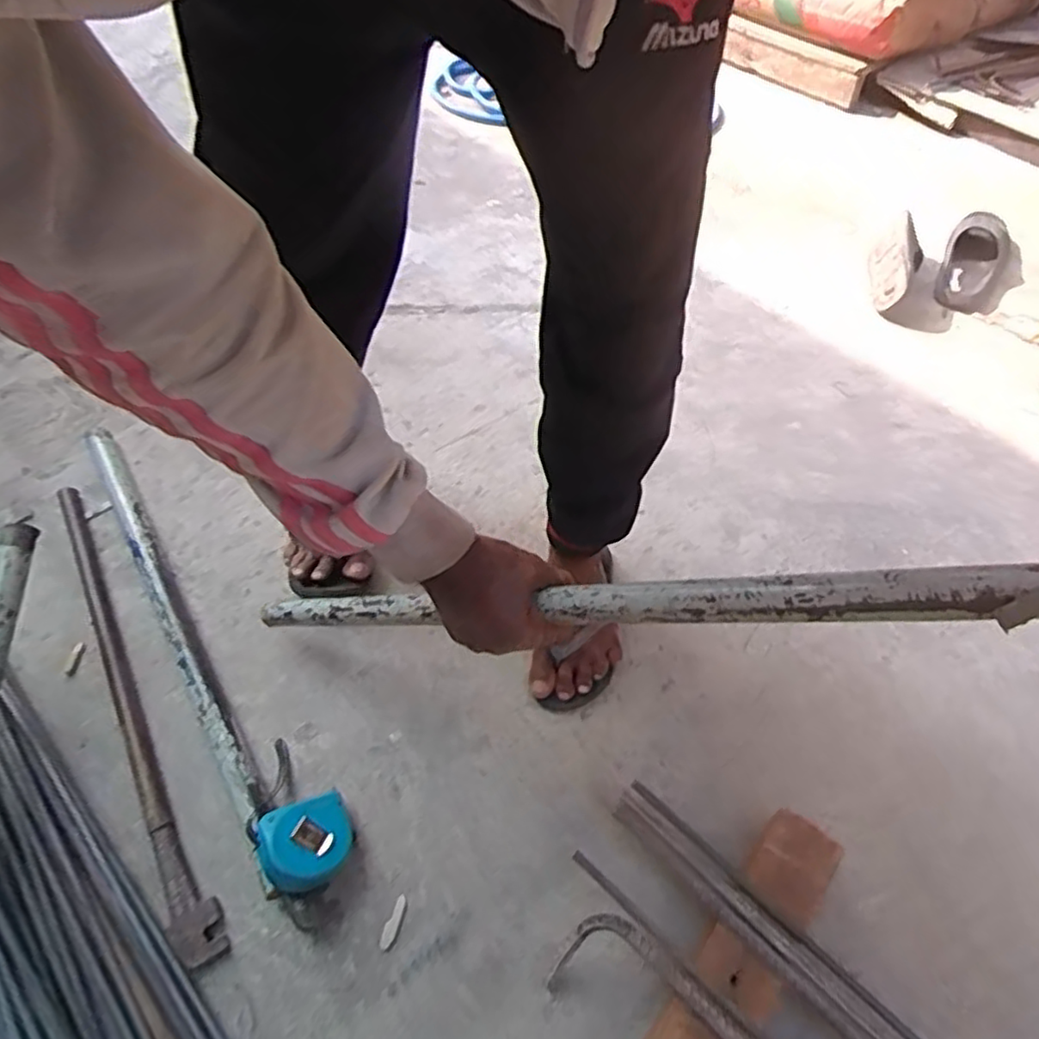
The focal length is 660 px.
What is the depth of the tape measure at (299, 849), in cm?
62.4
